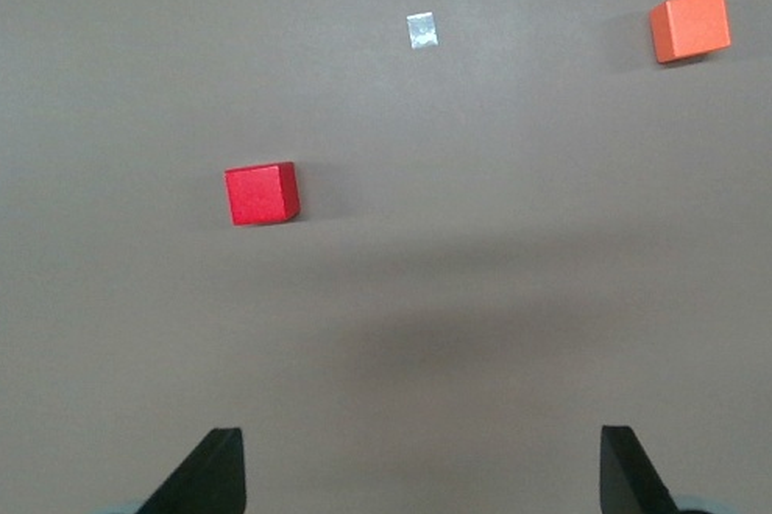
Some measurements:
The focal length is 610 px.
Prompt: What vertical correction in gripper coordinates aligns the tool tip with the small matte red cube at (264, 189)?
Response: up 2.0 inches

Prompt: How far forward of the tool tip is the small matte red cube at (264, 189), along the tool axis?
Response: approximately 14.4 inches

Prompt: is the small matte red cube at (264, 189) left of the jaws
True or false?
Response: true

